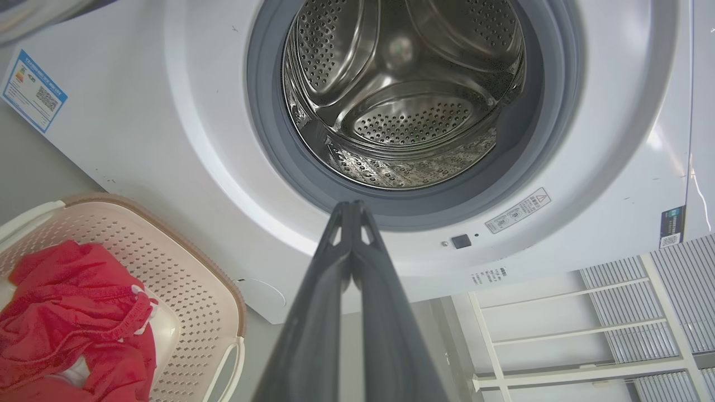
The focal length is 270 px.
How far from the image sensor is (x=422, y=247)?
42.0 centimetres

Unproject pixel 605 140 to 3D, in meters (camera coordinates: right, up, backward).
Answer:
(0.264, 0.057, -0.279)

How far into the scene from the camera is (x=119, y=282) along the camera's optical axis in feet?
1.218

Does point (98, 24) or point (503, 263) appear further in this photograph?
point (503, 263)

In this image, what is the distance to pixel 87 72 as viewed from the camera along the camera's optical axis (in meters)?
0.309

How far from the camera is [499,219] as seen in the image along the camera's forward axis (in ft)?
1.203

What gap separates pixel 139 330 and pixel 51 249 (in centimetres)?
16.0

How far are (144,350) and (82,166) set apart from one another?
0.965ft

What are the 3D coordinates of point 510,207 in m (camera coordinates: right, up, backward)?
(0.201, -0.018, -0.352)

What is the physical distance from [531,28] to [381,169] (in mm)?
502

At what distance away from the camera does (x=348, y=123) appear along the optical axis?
738 millimetres

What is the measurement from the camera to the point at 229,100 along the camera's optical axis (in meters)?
0.326

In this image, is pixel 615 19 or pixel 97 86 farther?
pixel 97 86

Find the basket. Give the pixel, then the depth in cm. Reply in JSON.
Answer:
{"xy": [185, 279], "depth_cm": 43.4}

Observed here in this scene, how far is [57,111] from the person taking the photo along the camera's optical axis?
35.2cm

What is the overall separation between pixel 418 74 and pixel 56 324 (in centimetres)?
73.9

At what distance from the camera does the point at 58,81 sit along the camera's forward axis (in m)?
0.323
